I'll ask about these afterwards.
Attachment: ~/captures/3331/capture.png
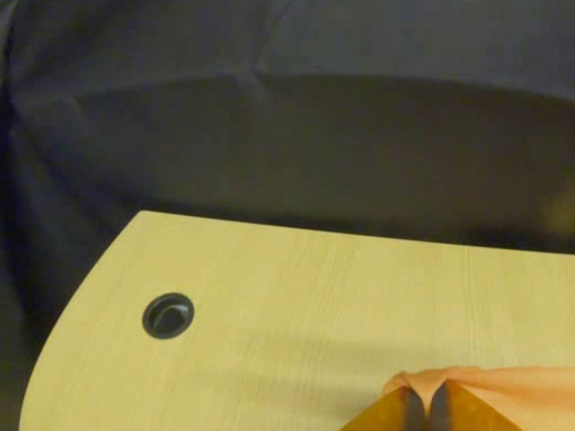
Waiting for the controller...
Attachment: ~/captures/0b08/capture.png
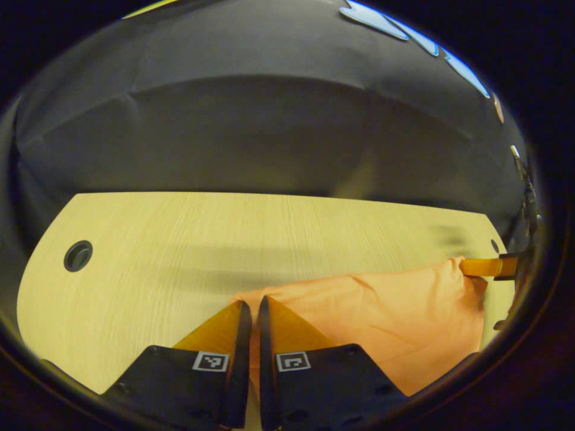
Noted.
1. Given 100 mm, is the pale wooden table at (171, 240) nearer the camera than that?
no
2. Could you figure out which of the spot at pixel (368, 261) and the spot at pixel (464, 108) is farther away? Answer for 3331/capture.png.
Of the spot at pixel (368, 261) and the spot at pixel (464, 108), the more remote from the camera is the spot at pixel (368, 261).
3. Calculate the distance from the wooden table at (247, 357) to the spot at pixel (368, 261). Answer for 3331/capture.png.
A straight line from the wooden table at (247, 357) to the spot at pixel (368, 261) would be 161 mm long.
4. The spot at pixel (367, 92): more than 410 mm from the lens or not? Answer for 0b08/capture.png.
no
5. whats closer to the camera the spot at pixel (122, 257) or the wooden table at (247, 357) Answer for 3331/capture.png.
The spot at pixel (122, 257) and the wooden table at (247, 357) differ in depth, and the closer of them is the wooden table at (247, 357).
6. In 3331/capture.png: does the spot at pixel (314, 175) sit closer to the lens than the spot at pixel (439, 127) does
no
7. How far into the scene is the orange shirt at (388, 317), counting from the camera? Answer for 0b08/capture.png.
From the lens, the orange shirt at (388, 317) is about 147 mm away.
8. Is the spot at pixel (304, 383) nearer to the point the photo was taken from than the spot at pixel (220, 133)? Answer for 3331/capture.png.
yes
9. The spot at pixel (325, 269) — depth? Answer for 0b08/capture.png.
The camera sees the spot at pixel (325, 269) at a depth of 193 mm.
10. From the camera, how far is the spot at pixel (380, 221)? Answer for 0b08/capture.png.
From where the picture was taken, the spot at pixel (380, 221) is about 270 mm away.
